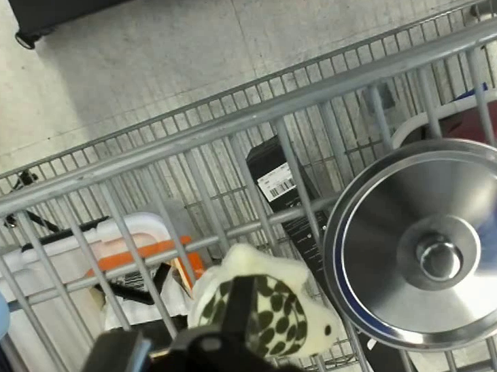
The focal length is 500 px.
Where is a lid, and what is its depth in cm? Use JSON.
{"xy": [394, 218], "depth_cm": 20.8}
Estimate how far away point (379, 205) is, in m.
0.21
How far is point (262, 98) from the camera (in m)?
0.89
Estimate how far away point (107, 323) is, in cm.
64.2
